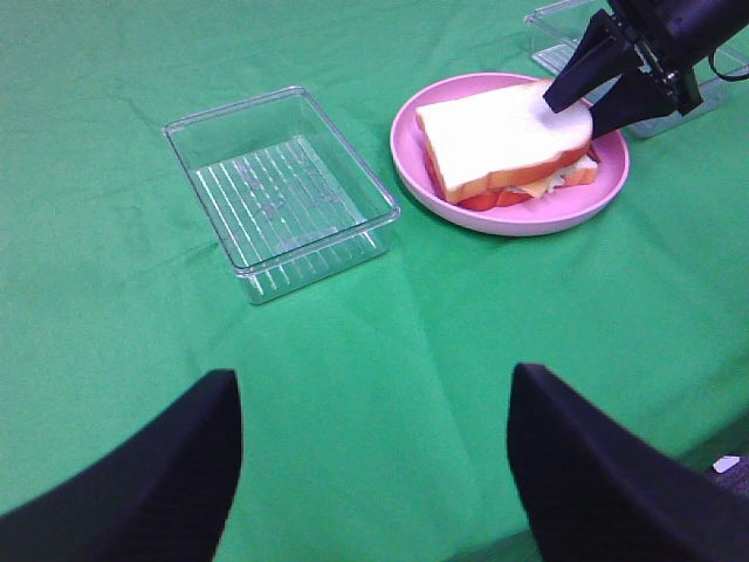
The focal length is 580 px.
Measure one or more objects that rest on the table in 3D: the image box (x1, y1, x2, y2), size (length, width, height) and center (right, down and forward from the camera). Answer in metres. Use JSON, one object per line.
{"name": "clear plastic container", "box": [164, 87, 400, 303], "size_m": [0.191, 0.131, 0.049], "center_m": [-0.078, -0.080, 0.486]}

